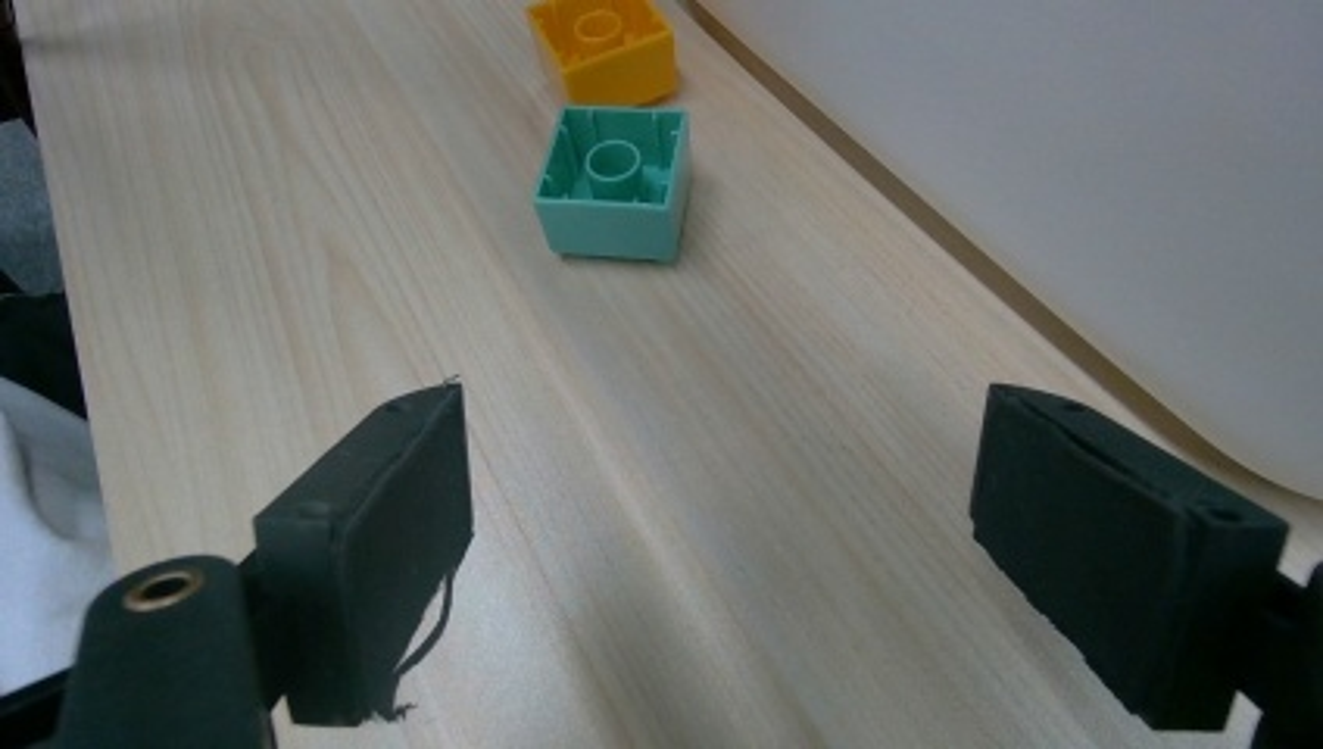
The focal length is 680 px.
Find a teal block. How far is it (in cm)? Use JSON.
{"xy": [613, 182], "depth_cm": 15.4}
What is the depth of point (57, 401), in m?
0.239
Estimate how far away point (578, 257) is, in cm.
17.2
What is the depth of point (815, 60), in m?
0.166
